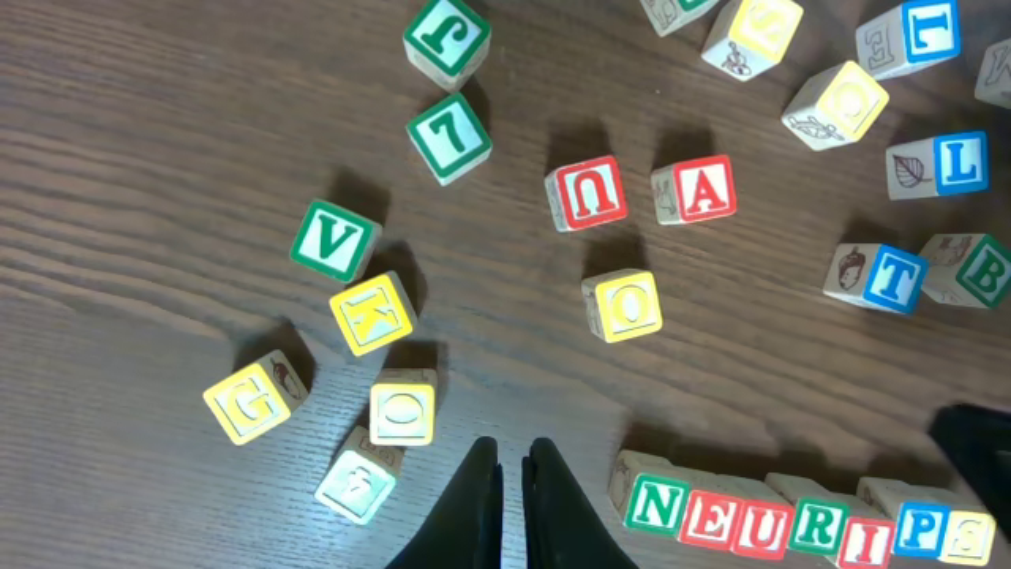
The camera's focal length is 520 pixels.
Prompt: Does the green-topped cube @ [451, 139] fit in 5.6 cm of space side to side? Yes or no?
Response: Yes.

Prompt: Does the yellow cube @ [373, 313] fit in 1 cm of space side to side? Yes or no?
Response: No.

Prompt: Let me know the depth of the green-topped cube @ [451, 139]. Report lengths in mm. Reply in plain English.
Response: From the lens, the green-topped cube @ [451, 139] is about 235 mm away.

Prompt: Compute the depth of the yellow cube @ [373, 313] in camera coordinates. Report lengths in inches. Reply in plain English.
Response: From the lens, the yellow cube @ [373, 313] is about 9.3 in away.

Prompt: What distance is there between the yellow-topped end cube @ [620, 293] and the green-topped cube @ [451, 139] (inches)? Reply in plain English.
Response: The vector from the yellow-topped end cube @ [620, 293] to the green-topped cube @ [451, 139] has a length of 4.2 in.

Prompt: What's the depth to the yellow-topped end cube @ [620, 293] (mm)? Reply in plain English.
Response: The camera is separated from the yellow-topped end cube @ [620, 293] by 248 mm.

